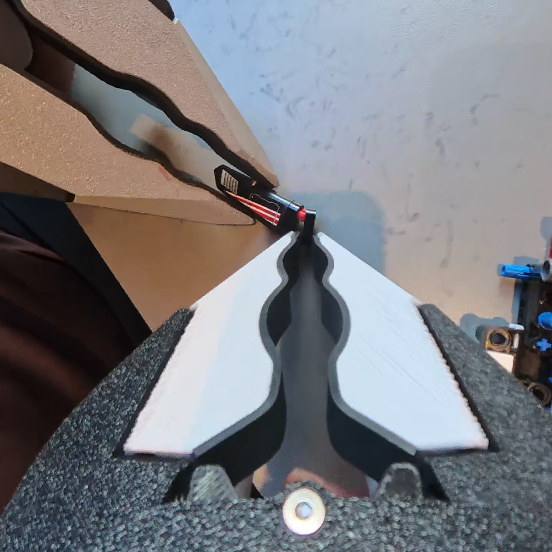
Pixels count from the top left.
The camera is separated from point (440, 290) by 5 inches.
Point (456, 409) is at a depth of 3 inches.
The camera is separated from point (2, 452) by 7 inches.
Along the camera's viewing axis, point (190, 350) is 3 inches out.
